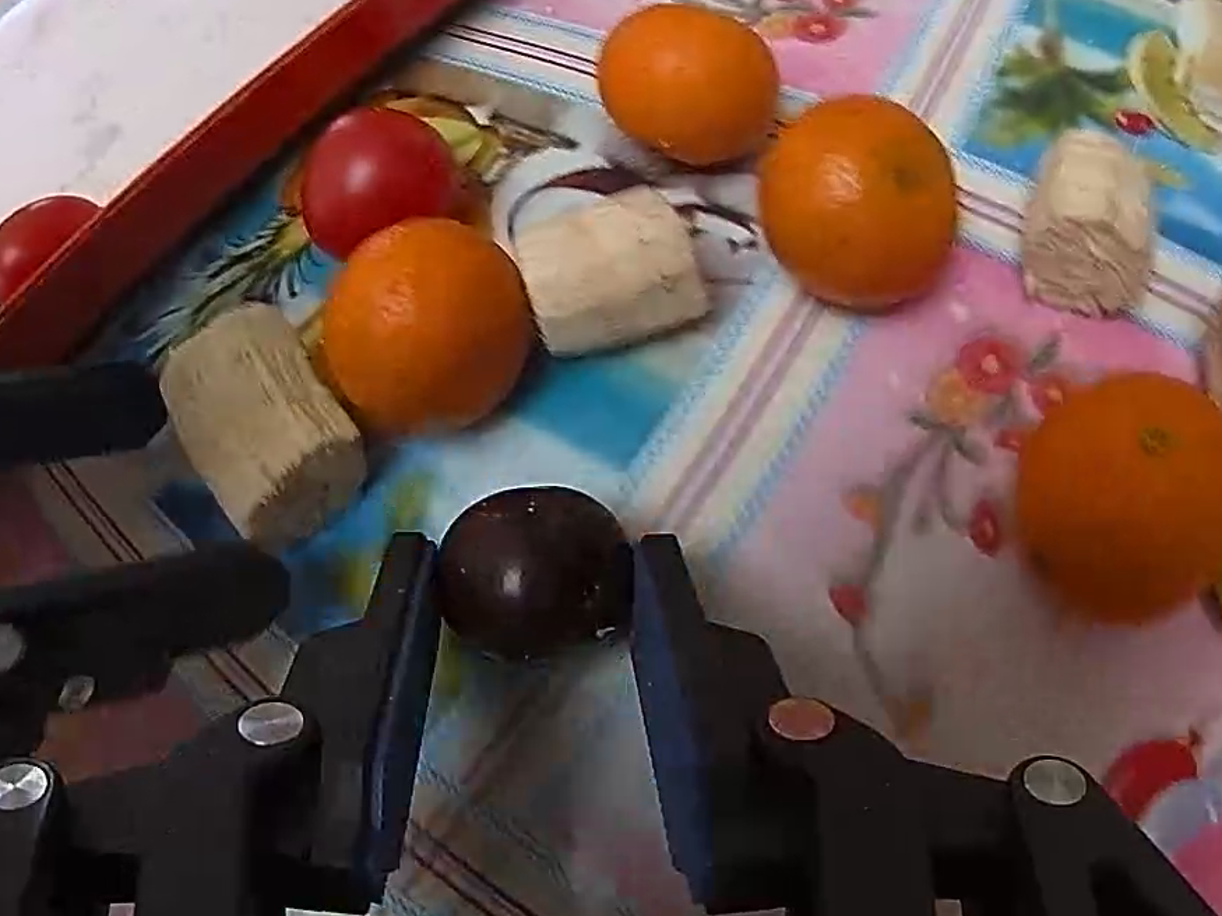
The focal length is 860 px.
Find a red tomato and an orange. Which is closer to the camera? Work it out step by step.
Red tomato: at (376, 168), depth ≈ 15.9 cm
Orange: at (856, 187), depth ≈ 12.5 cm
Comparison: 12.5 < 15.9
Closer: orange
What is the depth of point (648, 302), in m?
0.139
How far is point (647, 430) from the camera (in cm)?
14.3
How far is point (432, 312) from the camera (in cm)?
12.9
